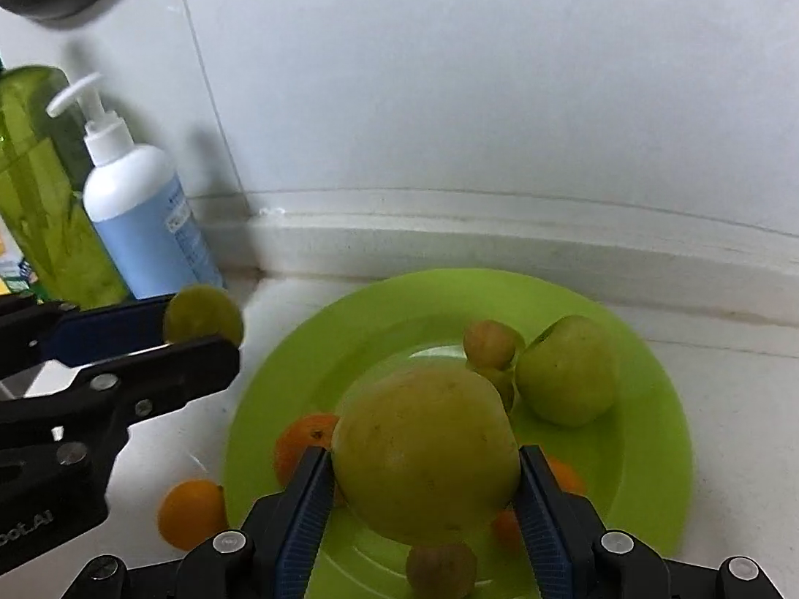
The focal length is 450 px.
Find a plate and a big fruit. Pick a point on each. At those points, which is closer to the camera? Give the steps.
Plate: pixel (650, 474), depth ~ 17.5 cm
Big fruit: pixel (426, 453), depth ~ 9.8 cm
Comparison: 9.8 < 17.5
Answer: big fruit
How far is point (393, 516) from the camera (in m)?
0.101
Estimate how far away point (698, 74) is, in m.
0.166
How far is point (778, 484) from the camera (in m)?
0.172
